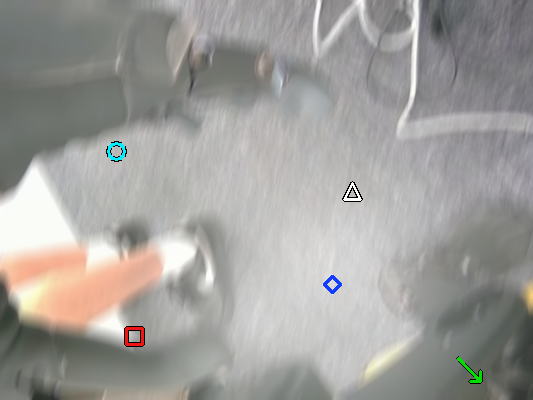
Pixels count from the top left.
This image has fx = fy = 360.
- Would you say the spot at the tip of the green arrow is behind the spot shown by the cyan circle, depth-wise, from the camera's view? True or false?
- false
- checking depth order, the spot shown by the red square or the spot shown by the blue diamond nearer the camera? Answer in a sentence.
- The spot shown by the blue diamond sits closer.
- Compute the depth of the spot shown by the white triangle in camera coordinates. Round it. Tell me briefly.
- Somewhere near 0.66 meters.
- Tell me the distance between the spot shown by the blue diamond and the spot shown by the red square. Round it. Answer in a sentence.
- My estimate is 0.75 meters.
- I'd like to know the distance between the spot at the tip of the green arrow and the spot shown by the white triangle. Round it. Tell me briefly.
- 0.51 meters or so.
